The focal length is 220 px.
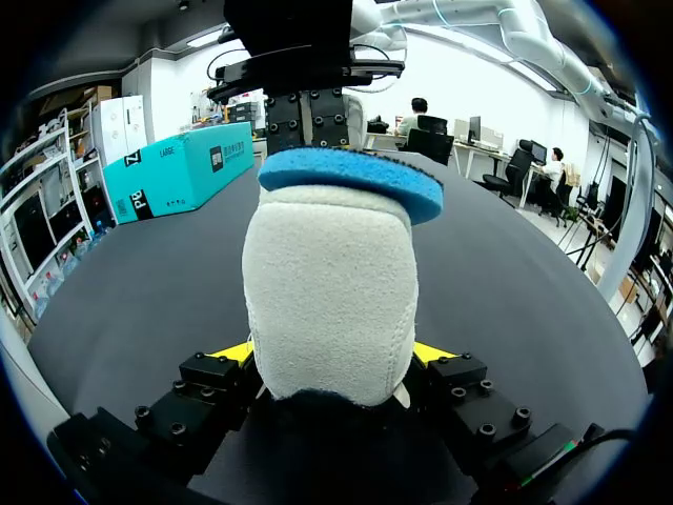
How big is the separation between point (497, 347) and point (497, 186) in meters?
2.871

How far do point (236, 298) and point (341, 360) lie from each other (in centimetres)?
15.3

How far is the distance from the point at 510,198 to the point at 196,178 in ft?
13.598

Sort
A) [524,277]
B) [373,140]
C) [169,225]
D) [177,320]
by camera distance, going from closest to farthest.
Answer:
[177,320], [524,277], [169,225], [373,140]

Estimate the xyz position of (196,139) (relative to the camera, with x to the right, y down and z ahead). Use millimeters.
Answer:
(-268, -229, 323)

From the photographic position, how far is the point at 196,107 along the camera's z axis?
2.332 meters

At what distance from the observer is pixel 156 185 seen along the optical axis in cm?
32.0

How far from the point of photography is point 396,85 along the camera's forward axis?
7.476ft

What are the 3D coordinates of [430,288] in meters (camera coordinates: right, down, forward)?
(0.089, 0.029, 0.192)

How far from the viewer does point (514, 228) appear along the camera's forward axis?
0.307 metres

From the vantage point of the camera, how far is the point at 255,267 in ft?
0.199

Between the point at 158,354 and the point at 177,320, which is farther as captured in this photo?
the point at 177,320

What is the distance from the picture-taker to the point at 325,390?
0.062m

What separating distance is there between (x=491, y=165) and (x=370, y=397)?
407.2cm

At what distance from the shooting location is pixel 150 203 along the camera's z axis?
34.1 cm

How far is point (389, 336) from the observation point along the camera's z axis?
0.060 m

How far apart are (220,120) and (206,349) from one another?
3.446 metres

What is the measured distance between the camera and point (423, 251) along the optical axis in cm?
24.2

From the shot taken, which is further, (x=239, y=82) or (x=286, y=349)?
(x=239, y=82)

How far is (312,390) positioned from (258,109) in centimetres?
315.8

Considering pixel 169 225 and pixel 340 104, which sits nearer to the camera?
pixel 340 104

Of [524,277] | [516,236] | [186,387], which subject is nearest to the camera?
[186,387]

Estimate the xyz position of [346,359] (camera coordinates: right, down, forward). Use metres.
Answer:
(0.004, 0.030, 0.061)
